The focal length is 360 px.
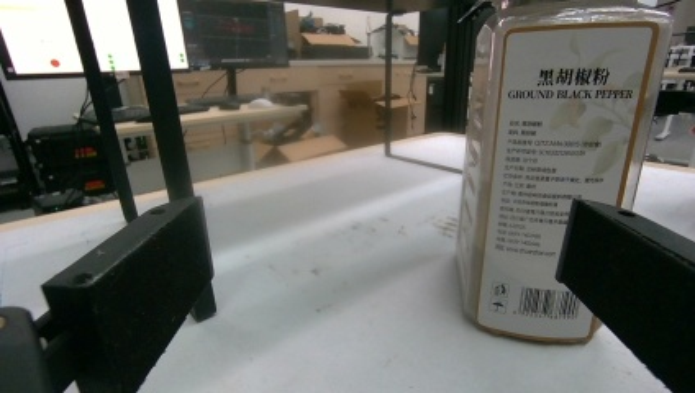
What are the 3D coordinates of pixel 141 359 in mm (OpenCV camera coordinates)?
(-39, 30, 66)

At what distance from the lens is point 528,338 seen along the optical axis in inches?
7.32

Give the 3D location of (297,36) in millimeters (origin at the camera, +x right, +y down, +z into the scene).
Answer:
(-420, -1330, 2942)

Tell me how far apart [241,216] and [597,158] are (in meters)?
0.28

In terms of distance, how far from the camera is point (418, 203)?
1.210 ft

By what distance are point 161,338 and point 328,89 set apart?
3013mm

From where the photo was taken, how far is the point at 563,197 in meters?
0.16

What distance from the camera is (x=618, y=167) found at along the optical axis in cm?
15.4

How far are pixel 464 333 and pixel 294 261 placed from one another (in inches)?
5.08

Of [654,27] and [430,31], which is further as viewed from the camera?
[430,31]

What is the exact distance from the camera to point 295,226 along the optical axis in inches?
12.67

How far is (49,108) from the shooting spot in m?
2.44

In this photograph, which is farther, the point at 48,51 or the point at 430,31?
the point at 430,31

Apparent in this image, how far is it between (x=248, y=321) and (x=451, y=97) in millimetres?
1486

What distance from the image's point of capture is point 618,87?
0.14 meters

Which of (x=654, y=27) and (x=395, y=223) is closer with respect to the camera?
(x=654, y=27)

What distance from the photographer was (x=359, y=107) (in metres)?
2.87
